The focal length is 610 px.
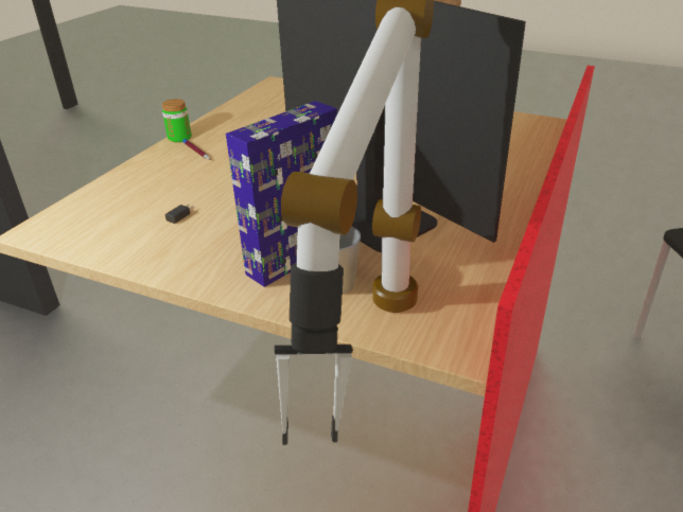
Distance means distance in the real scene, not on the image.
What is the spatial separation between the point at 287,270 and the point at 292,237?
0.067m

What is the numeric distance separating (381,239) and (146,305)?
156.5 centimetres

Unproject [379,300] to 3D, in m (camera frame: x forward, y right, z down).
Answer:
(1.031, 0.064, 0.075)

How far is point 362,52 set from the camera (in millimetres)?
1108

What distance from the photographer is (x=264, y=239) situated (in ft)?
3.454

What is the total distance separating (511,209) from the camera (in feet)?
4.271

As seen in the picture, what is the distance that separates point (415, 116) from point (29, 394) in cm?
183.5

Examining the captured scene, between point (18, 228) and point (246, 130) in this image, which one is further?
point (18, 228)

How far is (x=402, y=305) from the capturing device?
1.023 meters

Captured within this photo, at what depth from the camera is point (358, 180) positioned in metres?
1.228

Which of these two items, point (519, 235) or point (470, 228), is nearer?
point (470, 228)

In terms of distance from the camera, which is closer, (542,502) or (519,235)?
(519,235)

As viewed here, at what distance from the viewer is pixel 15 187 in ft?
7.188

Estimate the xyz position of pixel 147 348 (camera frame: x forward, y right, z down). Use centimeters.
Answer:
(229.1, -70.8, 33.7)

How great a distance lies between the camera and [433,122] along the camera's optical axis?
1038mm

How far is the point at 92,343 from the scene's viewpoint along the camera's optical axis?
232.0 centimetres

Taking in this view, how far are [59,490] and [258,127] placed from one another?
1384 millimetres
